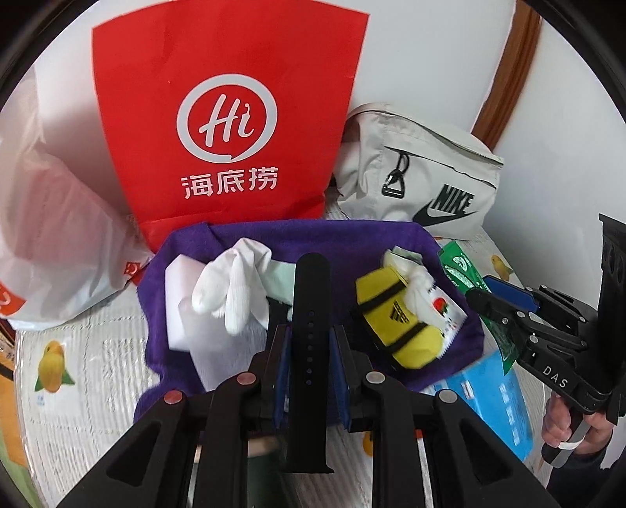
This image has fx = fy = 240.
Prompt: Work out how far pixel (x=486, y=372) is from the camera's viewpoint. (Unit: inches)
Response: About 6.9 inches.

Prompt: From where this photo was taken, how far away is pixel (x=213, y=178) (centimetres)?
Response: Close to 20.5 centimetres.

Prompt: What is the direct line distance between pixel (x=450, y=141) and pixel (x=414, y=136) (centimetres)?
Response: Straight line: 6.9 centimetres.

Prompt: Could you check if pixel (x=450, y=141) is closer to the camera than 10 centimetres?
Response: No

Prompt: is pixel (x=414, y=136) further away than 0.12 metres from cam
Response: Yes

